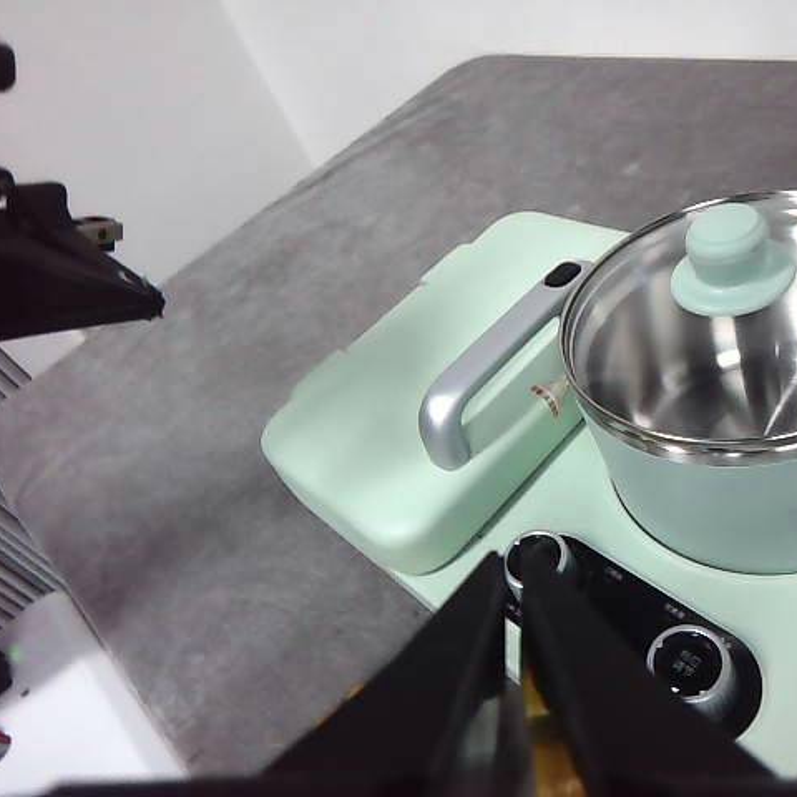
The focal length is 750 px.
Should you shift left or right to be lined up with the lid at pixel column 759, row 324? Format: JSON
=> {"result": "right"}
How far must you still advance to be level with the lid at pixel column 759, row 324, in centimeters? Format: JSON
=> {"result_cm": 17.9}
